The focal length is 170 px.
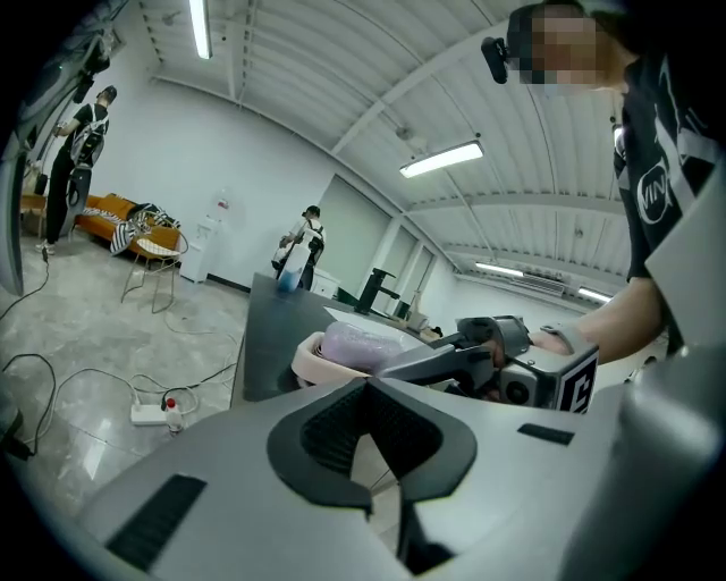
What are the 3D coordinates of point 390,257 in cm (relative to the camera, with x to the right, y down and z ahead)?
(66.6, -83.0, 389.1)

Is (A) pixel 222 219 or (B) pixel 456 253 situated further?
(B) pixel 456 253

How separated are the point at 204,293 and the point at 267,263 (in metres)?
1.077

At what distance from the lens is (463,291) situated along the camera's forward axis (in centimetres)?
486.0

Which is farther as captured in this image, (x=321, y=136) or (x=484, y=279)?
(x=484, y=279)

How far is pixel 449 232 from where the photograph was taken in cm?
362.4

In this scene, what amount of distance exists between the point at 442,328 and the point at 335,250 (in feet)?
13.421

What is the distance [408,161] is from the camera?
219.6 centimetres

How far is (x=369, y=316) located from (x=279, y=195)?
2702 mm

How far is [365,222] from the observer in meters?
3.335

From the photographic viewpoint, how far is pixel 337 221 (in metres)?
3.036

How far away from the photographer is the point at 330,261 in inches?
126.04

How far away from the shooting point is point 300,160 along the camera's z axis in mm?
2335

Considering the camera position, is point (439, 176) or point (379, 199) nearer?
point (439, 176)

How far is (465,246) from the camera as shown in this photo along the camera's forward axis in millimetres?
3829

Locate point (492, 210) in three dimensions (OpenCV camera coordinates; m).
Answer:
(2.129, -1.343, 2.233)

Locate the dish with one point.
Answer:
(321, 364)

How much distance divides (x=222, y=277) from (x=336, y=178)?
8.428 feet
